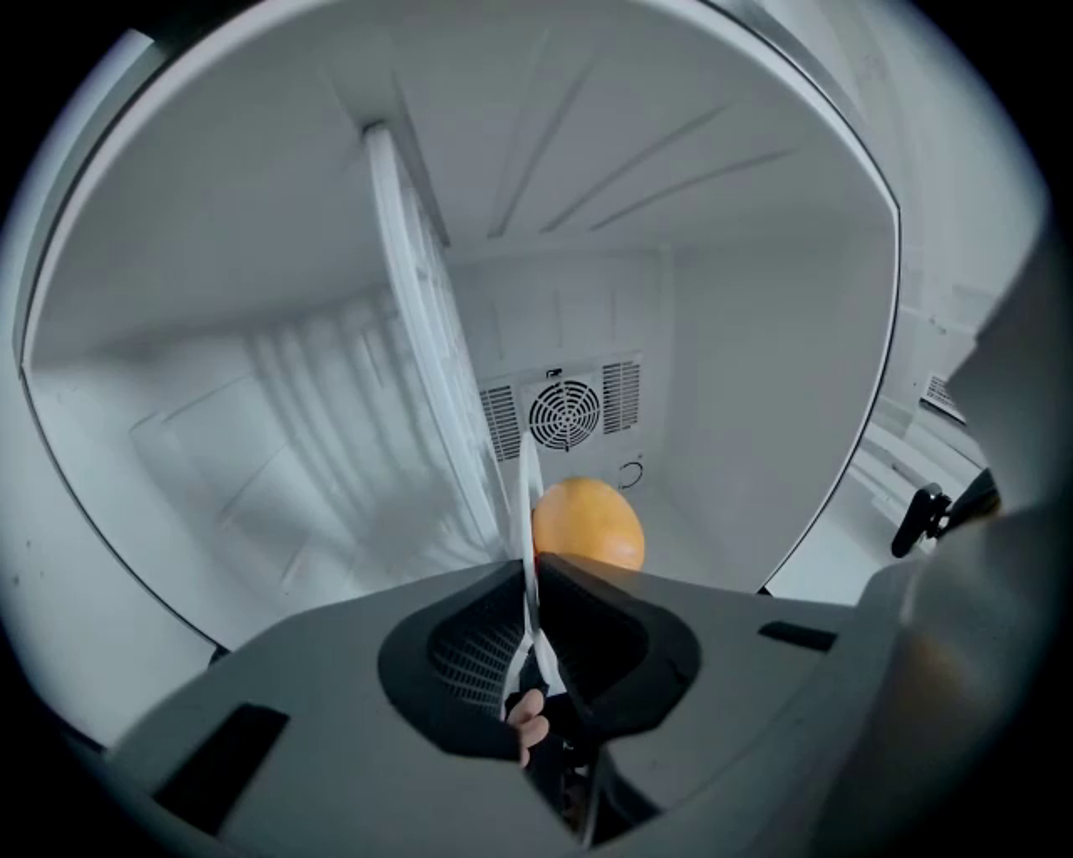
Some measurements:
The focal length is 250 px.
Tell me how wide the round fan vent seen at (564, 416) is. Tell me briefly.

7.4 cm wide.

